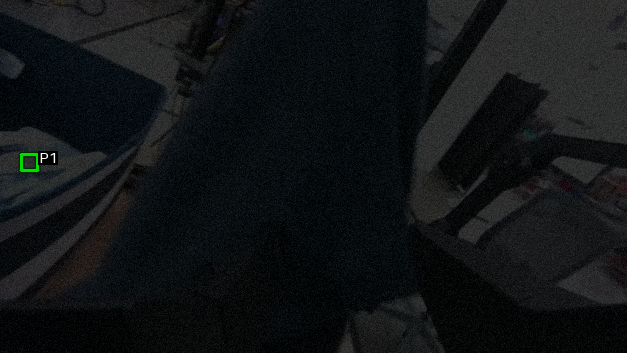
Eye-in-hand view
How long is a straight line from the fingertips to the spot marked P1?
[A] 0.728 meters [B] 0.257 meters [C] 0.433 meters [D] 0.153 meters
C
